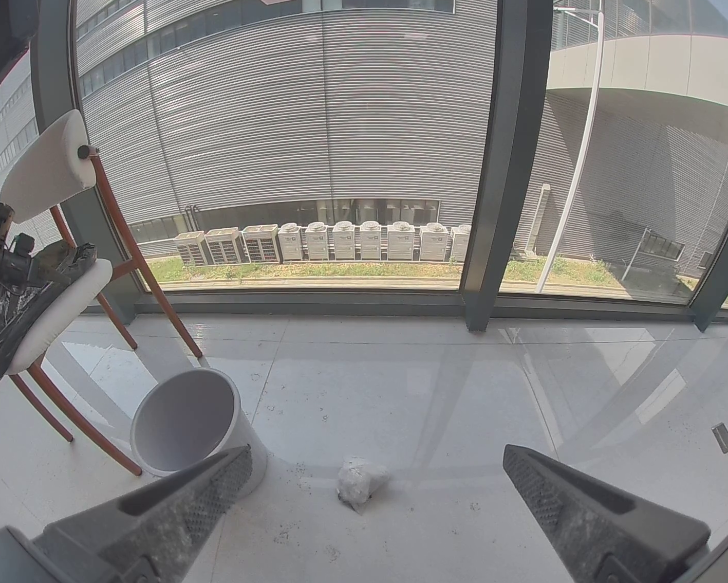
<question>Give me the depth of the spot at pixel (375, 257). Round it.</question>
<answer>Approximately 94 cm.</answer>
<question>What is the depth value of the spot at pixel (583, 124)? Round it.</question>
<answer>Approximately 61 cm.</answer>
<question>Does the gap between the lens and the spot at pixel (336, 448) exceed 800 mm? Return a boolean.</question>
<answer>False</answer>
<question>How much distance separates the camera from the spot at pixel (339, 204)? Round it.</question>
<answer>Approximately 85 cm.</answer>
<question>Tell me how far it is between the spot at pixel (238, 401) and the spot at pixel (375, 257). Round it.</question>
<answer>Approximately 66 cm.</answer>
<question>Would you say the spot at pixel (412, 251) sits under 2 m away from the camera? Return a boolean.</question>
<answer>True</answer>
